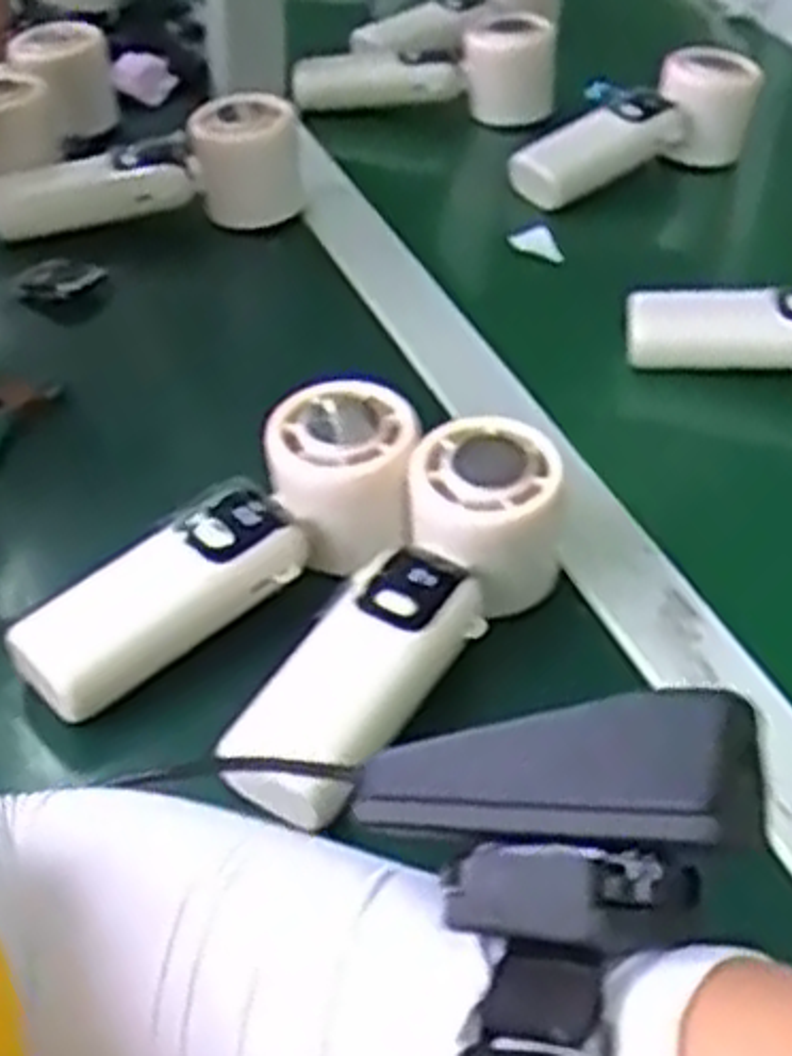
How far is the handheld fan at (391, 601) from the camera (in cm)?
47.1
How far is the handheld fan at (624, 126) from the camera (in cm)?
78.0
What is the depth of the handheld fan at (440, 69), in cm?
83.0
